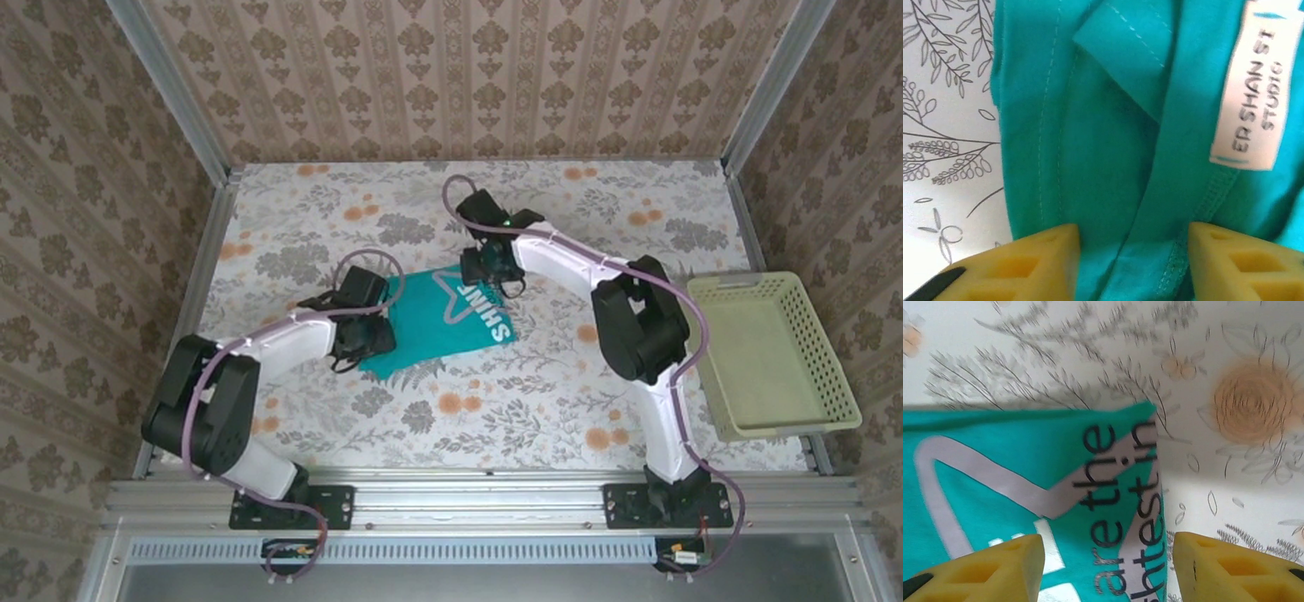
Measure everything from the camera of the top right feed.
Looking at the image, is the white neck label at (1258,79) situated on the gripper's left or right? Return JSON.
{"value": "right"}
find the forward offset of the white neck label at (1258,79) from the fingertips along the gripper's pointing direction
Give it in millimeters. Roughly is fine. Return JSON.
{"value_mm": 6}
